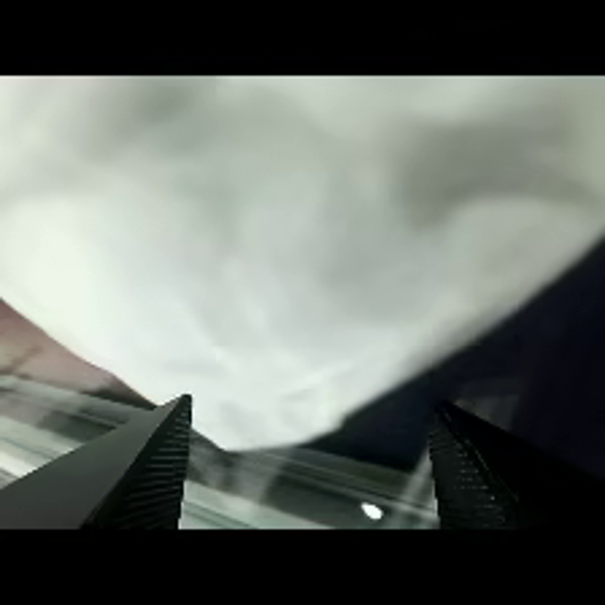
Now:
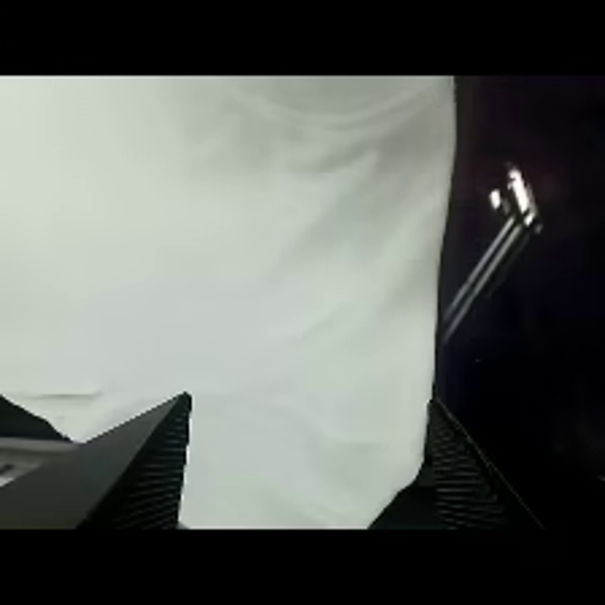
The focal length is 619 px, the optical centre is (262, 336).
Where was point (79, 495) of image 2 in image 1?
on the gripper
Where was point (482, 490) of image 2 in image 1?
on the gripper
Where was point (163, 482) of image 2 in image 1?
on the gripper
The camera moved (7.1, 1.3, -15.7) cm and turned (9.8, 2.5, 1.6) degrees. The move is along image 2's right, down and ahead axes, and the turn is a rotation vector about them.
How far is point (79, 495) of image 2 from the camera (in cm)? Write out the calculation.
Same point in image 1: it moves with the camera, so can't triangulate
Depth by eye ≈ 11.9 cm
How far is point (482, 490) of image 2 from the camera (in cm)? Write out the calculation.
Same point in image 1: it moves with the camera, so can't triangulate
Depth by eye ≈ 14.7 cm
